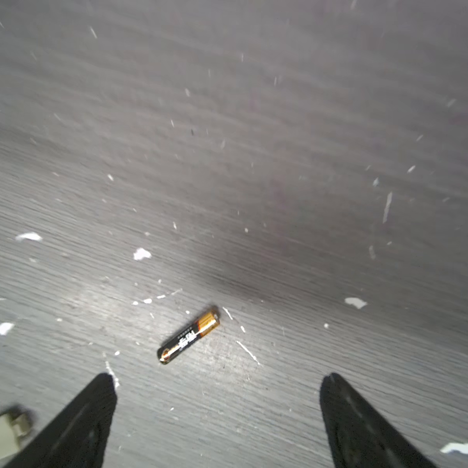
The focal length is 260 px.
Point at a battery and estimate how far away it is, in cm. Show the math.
Location: (206, 322)
Edges: (158, 359), (219, 311)
Size in the image = sqrt((219 - 158)^2 + (359 - 311)^2) = 78 px
Real size ≈ 4.5 cm
Distance from the camera = focal length * real size / size in the image = 260 * 4.5 / 78 = 15.0 cm
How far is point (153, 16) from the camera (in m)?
0.160
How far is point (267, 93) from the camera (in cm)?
15.9
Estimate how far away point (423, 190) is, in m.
0.157
